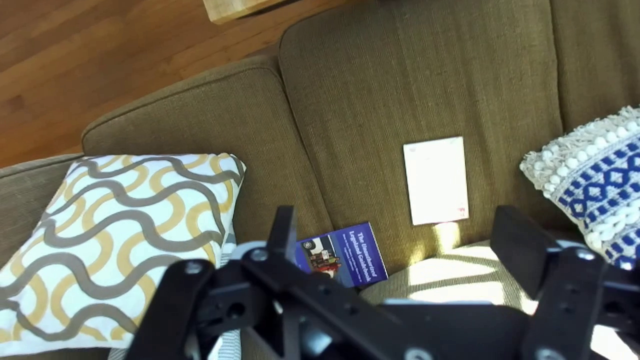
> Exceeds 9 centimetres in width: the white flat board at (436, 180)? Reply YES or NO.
YES
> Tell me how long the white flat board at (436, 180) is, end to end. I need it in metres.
0.188 metres
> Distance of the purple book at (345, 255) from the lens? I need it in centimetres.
88.9 centimetres
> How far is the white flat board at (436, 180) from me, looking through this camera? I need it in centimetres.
80.9 centimetres
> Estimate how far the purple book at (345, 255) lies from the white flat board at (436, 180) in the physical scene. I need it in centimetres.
27.9 centimetres
